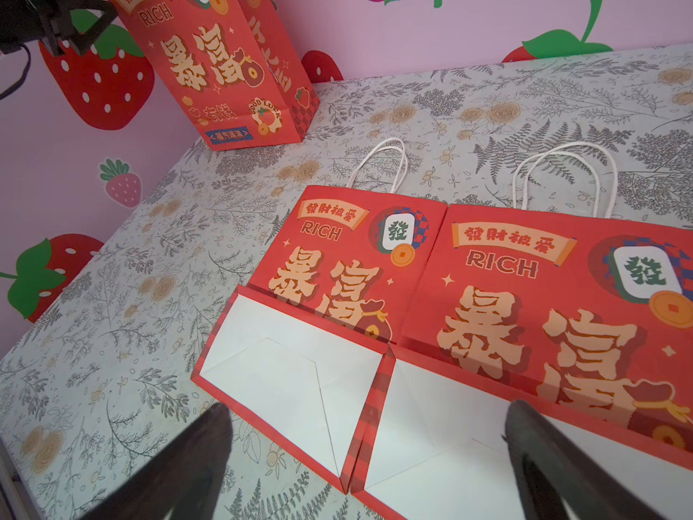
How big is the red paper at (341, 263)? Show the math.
Real size: about 15.8 cm
Edges: (320, 315), (371, 192)
Size in pixels = sqrt((371 - 320)^2 + (315 - 192)^2) = 133 px
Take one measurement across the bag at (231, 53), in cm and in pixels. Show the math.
Real size: about 21.3 cm
Edges: (172, 93), (280, 21)
Size in pixels = sqrt((280 - 172)^2 + (93 - 21)^2) = 130 px
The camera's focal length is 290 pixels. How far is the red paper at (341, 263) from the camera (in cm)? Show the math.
Depth = focal length * real size / size in pixels = 290 * 15.8 / 133 = 34.5 cm
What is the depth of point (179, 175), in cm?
60.2
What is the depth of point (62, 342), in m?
0.438
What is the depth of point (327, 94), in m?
0.576
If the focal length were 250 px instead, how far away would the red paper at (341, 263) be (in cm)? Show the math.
Depth = focal length * real size / size in pixels = 250 * 15.8 / 133 = 29.7 cm
